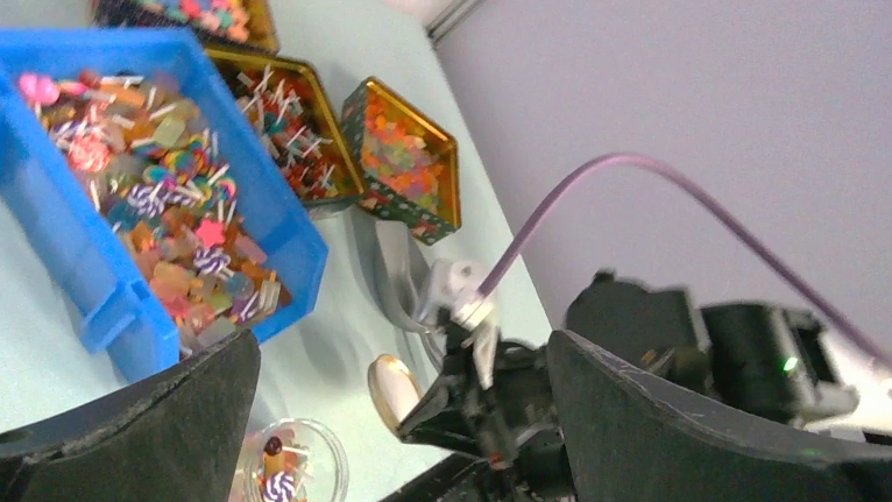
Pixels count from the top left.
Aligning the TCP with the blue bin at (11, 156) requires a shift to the left.
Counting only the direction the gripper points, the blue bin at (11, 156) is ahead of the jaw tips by 17.9 cm.
